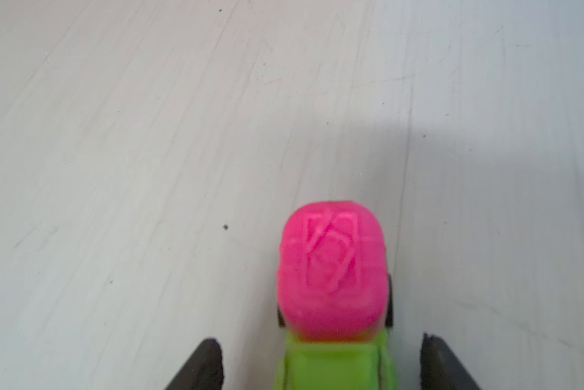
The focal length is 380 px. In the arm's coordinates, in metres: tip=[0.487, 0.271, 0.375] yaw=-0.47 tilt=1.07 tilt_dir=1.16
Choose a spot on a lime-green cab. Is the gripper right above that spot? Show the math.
Lime-green cab: pixel (334, 379)
Where the gripper would land: (315, 356)
Error right in the image ≈ 0.006 m
Error up in the image ≈ -0.006 m
Image right, in the arm's axes = (cos(yaw), sin(yaw)) = (cos(-0.47), sin(-0.47)) = (0.892, -0.453)
Image up, in the arm's axes = (-sin(yaw), cos(yaw)) = (0.453, 0.892)
Move = error right * image right + error up * image up = 0.006 * (0.892, -0.453) + (-0.006) * (0.453, 0.892) = (0.003, -0.008) m
Target = tip + move = (0.487, 0.271) + (0.003, -0.008) = (0.490, 0.263) m
Distance to move = sqrt(0.003^2 + (-0.008)^2) = 0.009 m
Lined up (within 0.02 m)? 0.009 < 0.02, so yes
